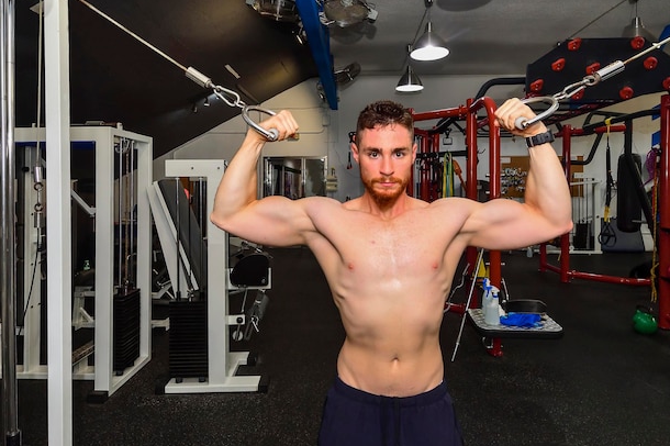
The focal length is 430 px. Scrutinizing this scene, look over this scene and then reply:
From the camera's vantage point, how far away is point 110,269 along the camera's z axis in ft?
6.92

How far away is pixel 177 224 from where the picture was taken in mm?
2403

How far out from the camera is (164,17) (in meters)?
3.20

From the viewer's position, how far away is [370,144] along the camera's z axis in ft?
3.30

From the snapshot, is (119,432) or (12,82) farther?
(119,432)

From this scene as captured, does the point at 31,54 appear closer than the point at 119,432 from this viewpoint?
No

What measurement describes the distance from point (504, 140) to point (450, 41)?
2185 millimetres

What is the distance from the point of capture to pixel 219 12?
3.65 metres

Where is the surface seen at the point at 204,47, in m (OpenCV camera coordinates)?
(-1.21, -1.64, 4.01)

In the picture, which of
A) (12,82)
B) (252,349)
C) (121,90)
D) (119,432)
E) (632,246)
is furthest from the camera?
(632,246)

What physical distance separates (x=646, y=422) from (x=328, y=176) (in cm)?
585

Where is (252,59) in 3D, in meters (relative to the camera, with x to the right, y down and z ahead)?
(-0.97, -1.91, 5.03)

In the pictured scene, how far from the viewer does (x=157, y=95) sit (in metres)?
4.42

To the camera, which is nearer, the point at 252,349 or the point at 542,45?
the point at 252,349

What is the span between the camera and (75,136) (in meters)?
2.13

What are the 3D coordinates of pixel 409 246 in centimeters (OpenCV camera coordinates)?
(18, 6, 101)

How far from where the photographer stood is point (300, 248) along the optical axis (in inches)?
299

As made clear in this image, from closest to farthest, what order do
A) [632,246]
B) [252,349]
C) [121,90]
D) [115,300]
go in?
[115,300] → [252,349] → [121,90] → [632,246]

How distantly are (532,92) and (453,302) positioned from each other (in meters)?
1.87

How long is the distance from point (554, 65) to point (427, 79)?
4747mm

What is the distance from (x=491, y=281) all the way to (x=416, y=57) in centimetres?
264

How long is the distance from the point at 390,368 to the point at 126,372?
1859mm

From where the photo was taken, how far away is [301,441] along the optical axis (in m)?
1.73
